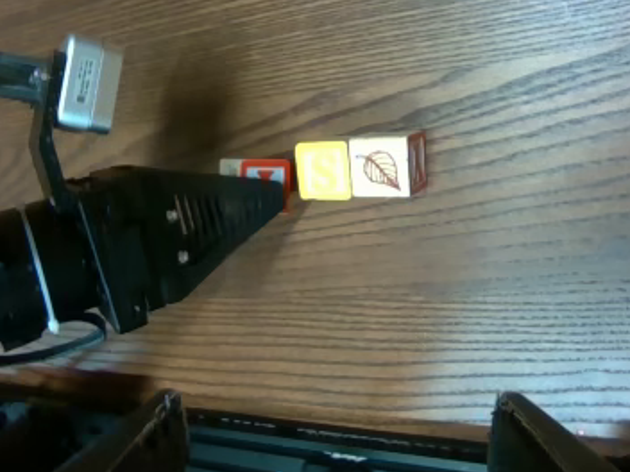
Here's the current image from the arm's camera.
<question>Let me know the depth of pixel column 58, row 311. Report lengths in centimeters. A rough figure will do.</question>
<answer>approximately 25 cm</answer>
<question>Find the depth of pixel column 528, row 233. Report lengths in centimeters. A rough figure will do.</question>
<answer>approximately 29 cm</answer>
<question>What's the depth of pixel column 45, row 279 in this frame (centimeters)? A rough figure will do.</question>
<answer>approximately 25 cm</answer>
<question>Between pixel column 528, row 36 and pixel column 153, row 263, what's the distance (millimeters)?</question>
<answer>approximately 204 mm</answer>
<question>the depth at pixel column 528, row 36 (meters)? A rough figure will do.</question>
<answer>approximately 0.26 m</answer>
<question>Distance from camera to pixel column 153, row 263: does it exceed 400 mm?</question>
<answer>no</answer>
